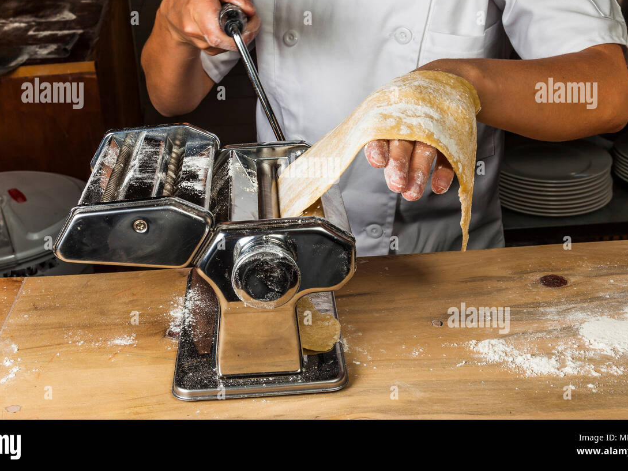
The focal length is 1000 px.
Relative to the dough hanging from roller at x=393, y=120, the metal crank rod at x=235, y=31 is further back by fifteen centimetres.
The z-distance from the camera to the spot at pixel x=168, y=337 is ninety-three centimetres.
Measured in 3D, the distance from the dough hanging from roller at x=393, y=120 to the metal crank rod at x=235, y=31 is twenty-three centimetres.
